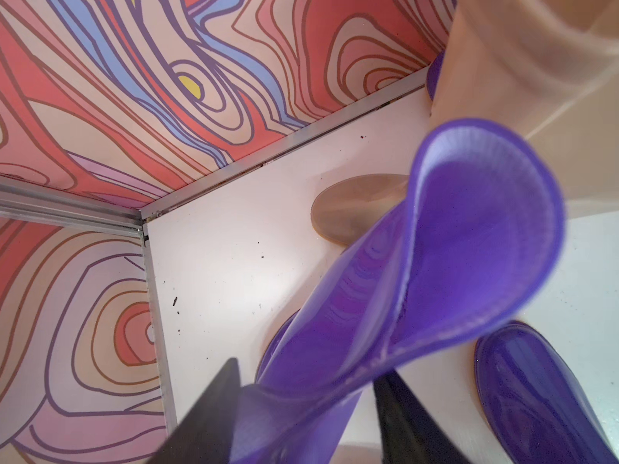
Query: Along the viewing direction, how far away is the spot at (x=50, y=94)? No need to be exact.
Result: 25 cm.
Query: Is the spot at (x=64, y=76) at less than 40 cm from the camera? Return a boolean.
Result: True
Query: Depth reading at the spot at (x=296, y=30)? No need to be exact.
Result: 26 cm.
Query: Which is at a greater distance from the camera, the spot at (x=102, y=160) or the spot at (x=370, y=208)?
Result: The spot at (x=102, y=160).
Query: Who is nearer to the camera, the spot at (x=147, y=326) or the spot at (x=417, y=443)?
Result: The spot at (x=417, y=443).
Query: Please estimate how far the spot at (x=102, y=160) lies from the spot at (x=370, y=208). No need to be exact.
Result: 35 cm.
